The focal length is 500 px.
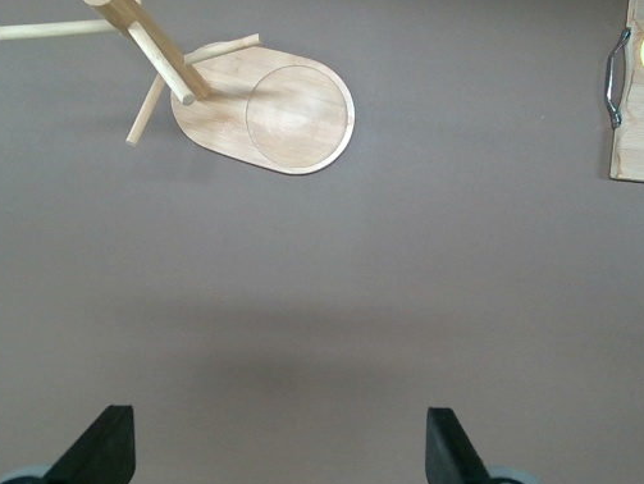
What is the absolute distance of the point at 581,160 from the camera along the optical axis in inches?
23.51

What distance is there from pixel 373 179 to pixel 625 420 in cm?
43.5

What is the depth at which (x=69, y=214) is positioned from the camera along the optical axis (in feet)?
1.927

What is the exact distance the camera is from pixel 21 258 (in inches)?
23.22

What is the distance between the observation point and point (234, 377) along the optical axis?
60.8 centimetres

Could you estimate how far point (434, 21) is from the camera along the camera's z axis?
58.0cm

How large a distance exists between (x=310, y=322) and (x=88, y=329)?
27.0 centimetres

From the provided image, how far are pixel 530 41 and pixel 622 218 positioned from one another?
24.1 centimetres

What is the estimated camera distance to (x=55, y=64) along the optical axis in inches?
22.56

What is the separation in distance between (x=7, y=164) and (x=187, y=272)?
0.823ft

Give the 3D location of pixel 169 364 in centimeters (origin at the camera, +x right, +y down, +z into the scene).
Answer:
(-18.6, 14.9, 60.5)

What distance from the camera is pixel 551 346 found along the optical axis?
61.5cm

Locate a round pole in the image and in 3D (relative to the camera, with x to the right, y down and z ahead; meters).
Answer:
(137, 30), at (-0.125, -0.143, 0.328)

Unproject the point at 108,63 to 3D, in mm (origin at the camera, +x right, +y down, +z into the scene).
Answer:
(-253, -211, 575)

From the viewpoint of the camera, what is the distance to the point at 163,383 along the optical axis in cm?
60.6
